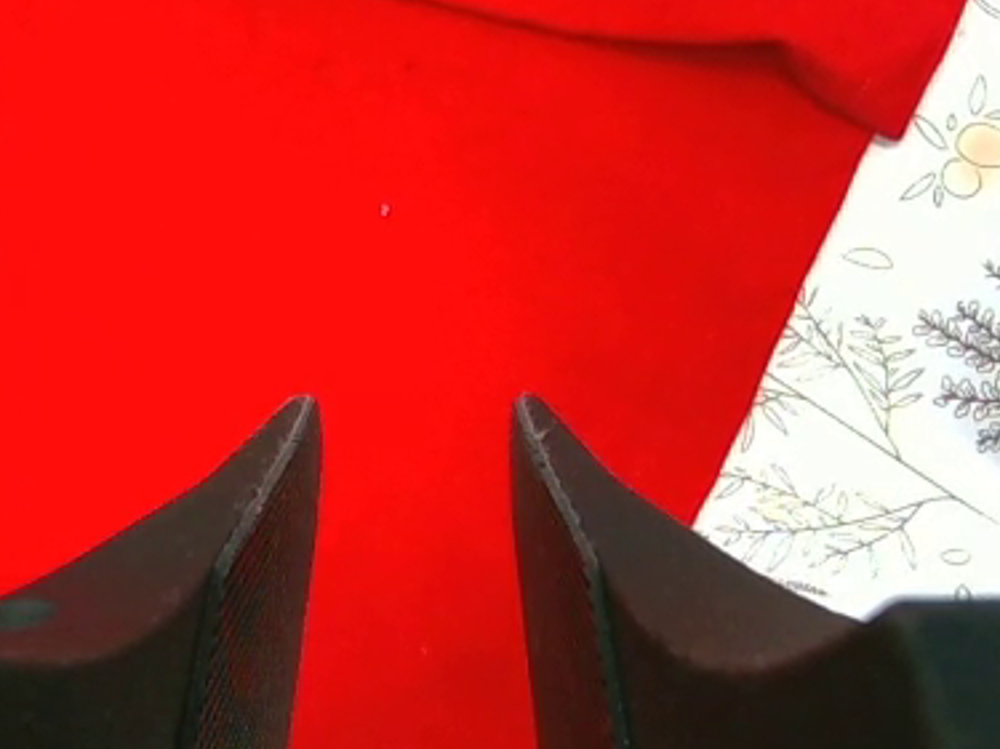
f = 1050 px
Would tapping the red cloth at (x=174, y=41) from the right move it closer to the middle of the image?
(A) yes
(B) no
B
Should the camera pan right to bring the red cloth at (x=174, y=41) to the centre of the shot?
(A) yes
(B) no
B
